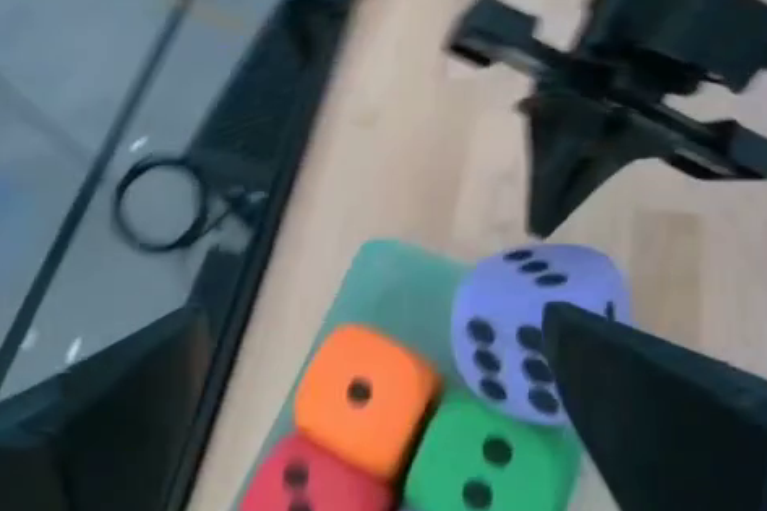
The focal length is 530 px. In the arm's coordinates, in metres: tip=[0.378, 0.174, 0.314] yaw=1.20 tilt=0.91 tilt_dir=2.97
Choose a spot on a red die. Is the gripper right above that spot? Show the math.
Red die: pixel (305, 484)
Where the gripper would land: (446, 461)
Offset right in the image ≈ -0.086 m
Offset up in the image ≈ -0.010 m
Image right, in the arm's axes = (cos(yaw), sin(yaw)) = (cos(1.20), sin(1.20)) = (0.362, 0.932)
Image up, in the arm's axes = (-sin(yaw), cos(yaw)) = (-0.932, 0.362)
Move = offset right * image right + offset up * image up = -0.086 * (0.362, 0.932) + (-0.010) * (-0.932, 0.362) = (-0.022, -0.084) m
Target = tip + move = (0.378, 0.174) + (-0.022, -0.084) = (0.356, 0.090) m
Length of the move = sqrt((-0.022)^2 + (-0.084)^2) = 0.087 m
Lined up (within 0.02 m)? 0.087 >= 0.02, so no
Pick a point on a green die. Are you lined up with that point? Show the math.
Green die: pixel (495, 464)
Where the gripper would land: (446, 461)
Offset right in the image ≈ 0.027 m
Offset up in the image ≈ -0.003 m
Image right, in the arm's axes = (cos(yaw), sin(yaw)) = (cos(1.20), sin(1.20)) = (0.362, 0.932)
Image up, in the arm's axes = (-sin(yaw), cos(yaw)) = (-0.932, 0.362)
Move = offset right * image right + offset up * image up = 0.027 * (0.362, 0.932) + (-0.003) * (-0.932, 0.362) = (0.013, 0.024) m
Target = tip + move = (0.378, 0.174) + (0.013, 0.024) = (0.391, 0.198) m
Length of the move = sqrt(0.013^2 + 0.024^2) = 0.027 m
Lined up (within 0.02 m)? 0.027 >= 0.02, so no
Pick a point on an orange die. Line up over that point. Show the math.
Orange die: pixel (370, 385)
Where the gripper would land: (446, 461)
Offset right in the image ≈ -0.043 m
Offset up in the image ≈ 0.047 m
Image right, in the arm's axes = (cos(yaw), sin(yaw)) = (cos(1.20), sin(1.20)) = (0.362, 0.932)
Image up, in the arm's axes = (-sin(yaw), cos(yaw)) = (-0.932, 0.362)
Move = offset right * image right + offset up * image up = -0.043 * (0.362, 0.932) + 0.047 * (-0.932, 0.362) = (-0.059, -0.023) m
Target = tip + move = (0.378, 0.174) + (-0.059, -0.023) = (0.319, 0.151) m
Length of the move = sqrt((-0.059)^2 + (-0.023)^2) = 0.063 m
Lined up before the move (within 0.02 m)? 0.063 >= 0.02, so no
